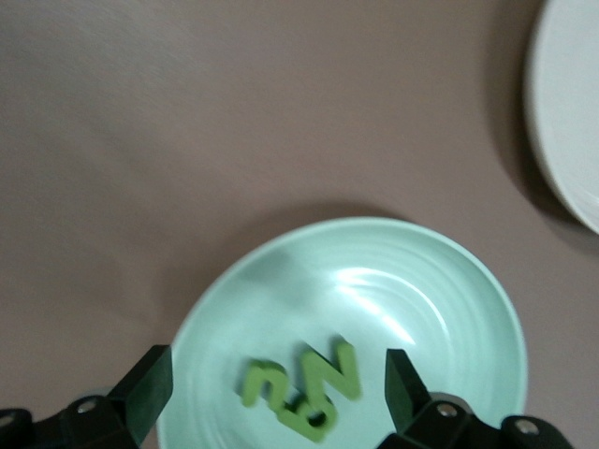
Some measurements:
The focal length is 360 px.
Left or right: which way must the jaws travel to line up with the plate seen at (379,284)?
right
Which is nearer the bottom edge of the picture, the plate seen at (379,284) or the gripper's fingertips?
the gripper's fingertips
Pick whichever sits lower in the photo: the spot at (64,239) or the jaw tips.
the jaw tips
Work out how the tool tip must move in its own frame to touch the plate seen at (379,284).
right: 5.4 cm, then up: 2.6 cm, then forward: 4.5 cm
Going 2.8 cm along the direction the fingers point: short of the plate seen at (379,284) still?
yes
